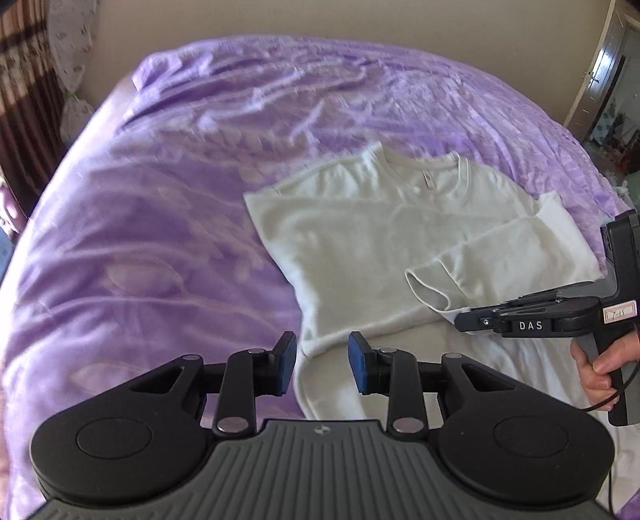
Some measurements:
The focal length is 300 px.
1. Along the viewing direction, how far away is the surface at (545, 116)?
roughly 82.7 cm
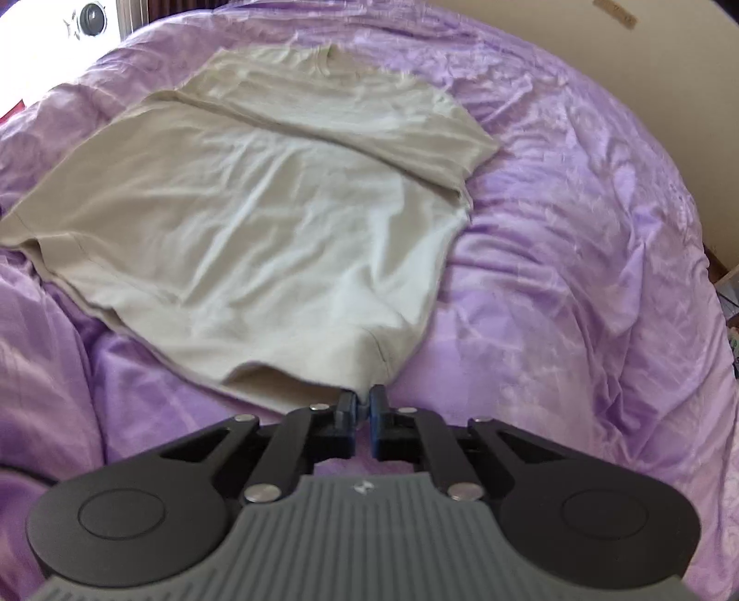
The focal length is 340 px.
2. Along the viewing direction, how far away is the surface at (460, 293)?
roughly 26.0 cm
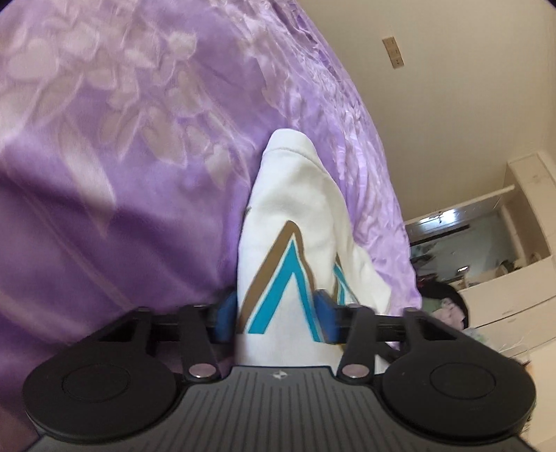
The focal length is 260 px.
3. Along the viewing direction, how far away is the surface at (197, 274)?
roughly 12.0 cm
